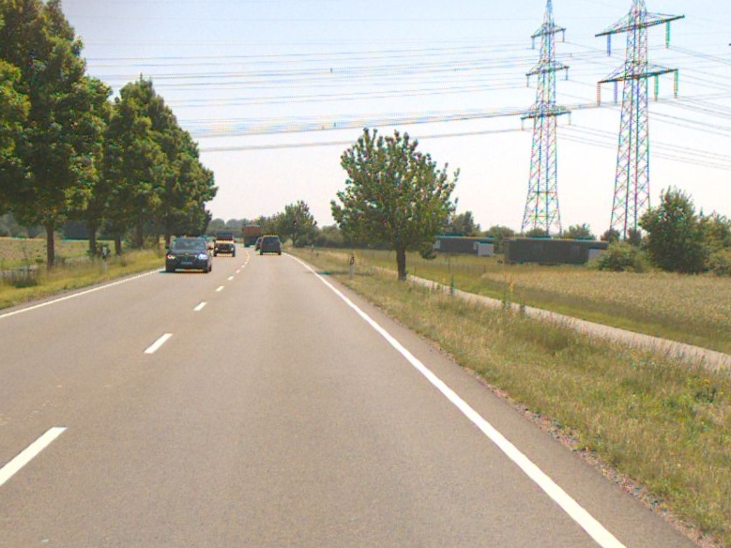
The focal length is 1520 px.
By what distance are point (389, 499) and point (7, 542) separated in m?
2.47

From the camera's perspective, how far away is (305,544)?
764 cm

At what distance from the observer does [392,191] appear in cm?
6836

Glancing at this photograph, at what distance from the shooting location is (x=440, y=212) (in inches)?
2755

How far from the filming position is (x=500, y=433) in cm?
1233

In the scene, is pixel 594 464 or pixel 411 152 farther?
pixel 411 152

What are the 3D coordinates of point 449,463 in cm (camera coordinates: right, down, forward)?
(58, 125, 1059)

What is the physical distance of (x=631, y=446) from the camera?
445 inches

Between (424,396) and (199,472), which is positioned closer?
(199,472)

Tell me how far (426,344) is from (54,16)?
93.4 ft

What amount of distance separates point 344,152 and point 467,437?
59.4 m

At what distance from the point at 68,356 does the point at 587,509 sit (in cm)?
1189

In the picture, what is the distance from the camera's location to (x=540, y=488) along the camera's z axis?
9.52 metres

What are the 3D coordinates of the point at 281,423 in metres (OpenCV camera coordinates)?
(-0.70, 1.20, 12.73)

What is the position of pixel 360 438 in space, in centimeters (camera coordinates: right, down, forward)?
(-4, 122, 1180)

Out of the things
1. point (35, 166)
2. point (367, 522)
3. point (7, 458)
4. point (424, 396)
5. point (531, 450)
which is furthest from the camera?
point (35, 166)

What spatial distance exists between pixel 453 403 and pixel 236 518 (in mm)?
6311

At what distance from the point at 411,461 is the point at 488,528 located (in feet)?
8.47

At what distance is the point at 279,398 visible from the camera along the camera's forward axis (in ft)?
48.5

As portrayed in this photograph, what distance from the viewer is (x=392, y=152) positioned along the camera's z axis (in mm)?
70468

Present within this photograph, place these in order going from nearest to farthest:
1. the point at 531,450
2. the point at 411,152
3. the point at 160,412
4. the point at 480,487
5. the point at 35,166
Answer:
the point at 480,487 → the point at 531,450 → the point at 160,412 → the point at 35,166 → the point at 411,152

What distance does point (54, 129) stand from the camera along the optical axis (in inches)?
1774

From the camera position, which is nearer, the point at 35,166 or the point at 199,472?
the point at 199,472
